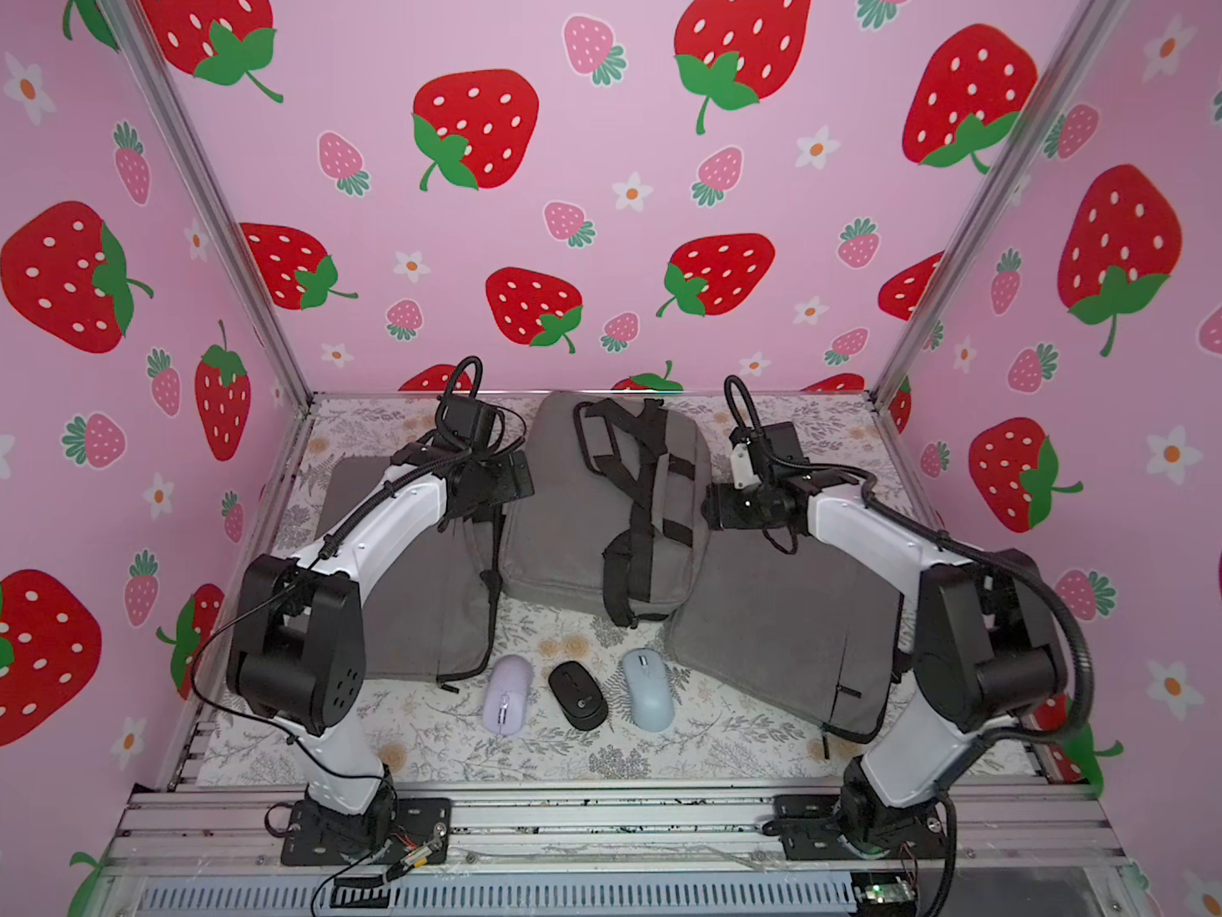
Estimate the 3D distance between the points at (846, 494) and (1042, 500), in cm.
42.7
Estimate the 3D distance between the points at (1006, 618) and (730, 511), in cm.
37.6
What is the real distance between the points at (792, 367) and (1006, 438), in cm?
39.6
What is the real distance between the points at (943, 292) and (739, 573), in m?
0.615
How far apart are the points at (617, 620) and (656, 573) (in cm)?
9.5
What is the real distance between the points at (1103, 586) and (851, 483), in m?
0.389
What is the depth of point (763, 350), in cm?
120.0
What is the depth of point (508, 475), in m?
0.838
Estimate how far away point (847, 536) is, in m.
0.627
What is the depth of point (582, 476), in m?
1.038
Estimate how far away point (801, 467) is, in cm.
73.8
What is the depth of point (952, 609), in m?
0.478
